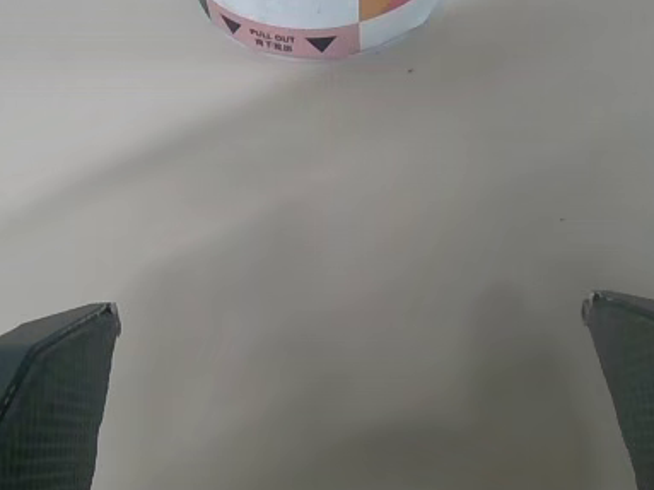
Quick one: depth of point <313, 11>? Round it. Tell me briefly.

The depth of point <313, 11> is 0.15 m.

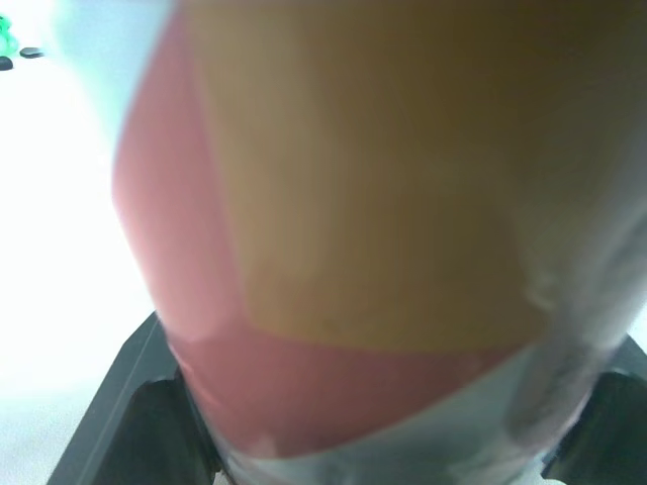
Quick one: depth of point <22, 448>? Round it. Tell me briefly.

The depth of point <22, 448> is 0.10 m.

